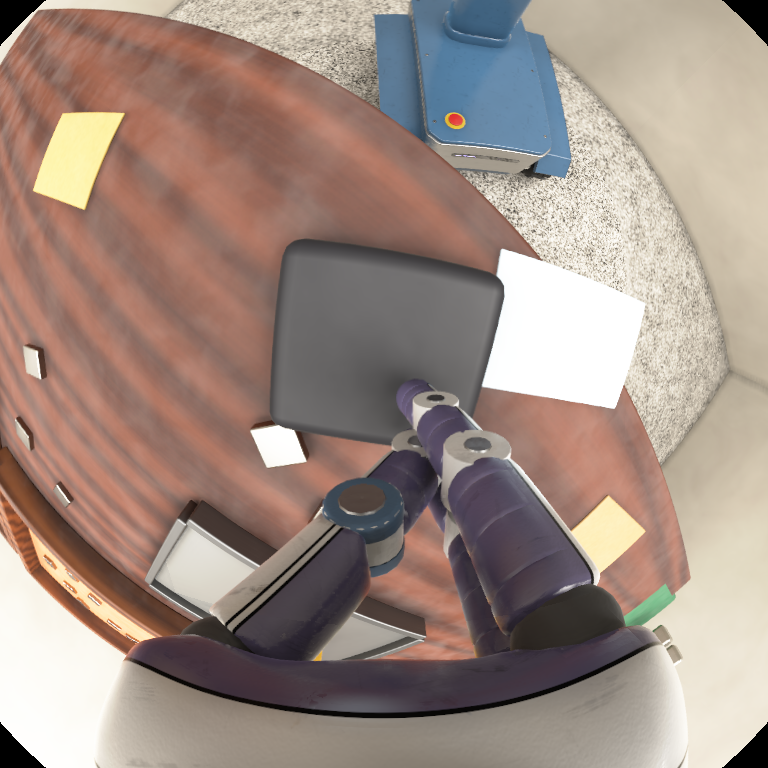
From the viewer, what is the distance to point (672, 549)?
0.268 m

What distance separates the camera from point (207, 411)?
0.182 meters

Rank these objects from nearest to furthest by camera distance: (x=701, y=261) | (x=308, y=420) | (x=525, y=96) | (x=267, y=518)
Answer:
(x=308, y=420)
(x=267, y=518)
(x=525, y=96)
(x=701, y=261)

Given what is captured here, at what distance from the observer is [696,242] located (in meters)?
0.752

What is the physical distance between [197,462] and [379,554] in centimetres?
19.0

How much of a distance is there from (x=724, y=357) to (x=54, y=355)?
2365 mm

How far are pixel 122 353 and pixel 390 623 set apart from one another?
32.8 centimetres

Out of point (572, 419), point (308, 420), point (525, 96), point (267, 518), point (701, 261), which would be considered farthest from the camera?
point (701, 261)

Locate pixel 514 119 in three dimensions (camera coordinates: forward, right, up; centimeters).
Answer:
(49.7, 31.2, 63.2)

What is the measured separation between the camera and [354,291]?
0.132m

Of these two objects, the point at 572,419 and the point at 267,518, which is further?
the point at 267,518

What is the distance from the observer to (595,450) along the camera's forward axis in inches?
7.71

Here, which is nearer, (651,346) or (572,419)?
(572,419)

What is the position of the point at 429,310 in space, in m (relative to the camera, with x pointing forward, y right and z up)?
(0.135, 0.020, 0.033)

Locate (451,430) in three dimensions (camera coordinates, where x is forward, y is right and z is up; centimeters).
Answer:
(8.4, 1.9, -1.3)

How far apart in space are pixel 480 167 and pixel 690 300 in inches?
46.33

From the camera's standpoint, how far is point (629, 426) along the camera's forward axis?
0.190m

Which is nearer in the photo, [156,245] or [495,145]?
[156,245]

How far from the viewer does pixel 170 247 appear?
14.5cm

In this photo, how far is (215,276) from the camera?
153mm

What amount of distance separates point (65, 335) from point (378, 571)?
299 millimetres

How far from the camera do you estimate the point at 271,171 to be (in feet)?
0.439

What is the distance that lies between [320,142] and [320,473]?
20.3cm
